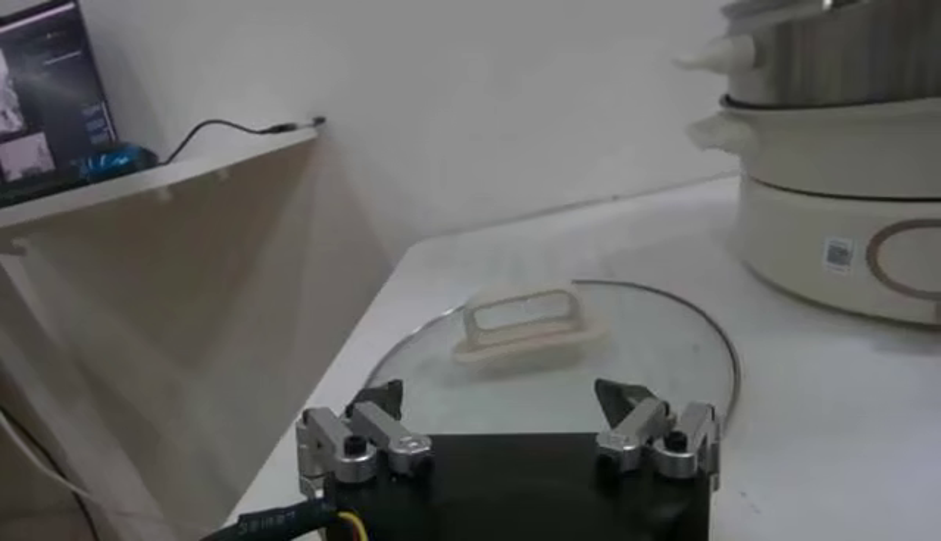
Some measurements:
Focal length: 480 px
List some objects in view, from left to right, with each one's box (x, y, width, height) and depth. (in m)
1. white wall shelf: [0, 128, 318, 101]; 0.454 m
2. computer monitor: [0, 1, 116, 205]; 0.725 m
3. blue object: [78, 144, 81, 40]; 0.515 m
4. glass pot lid: [368, 281, 373, 153]; 0.368 m
5. white electric cooker: [679, 0, 262, 325]; 0.309 m

